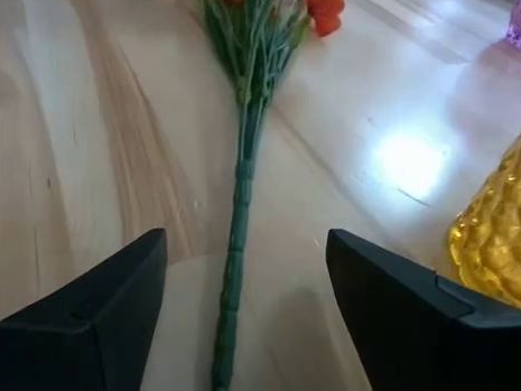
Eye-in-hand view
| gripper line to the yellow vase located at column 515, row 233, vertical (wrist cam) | up 9 millimeters |
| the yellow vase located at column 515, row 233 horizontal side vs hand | right |
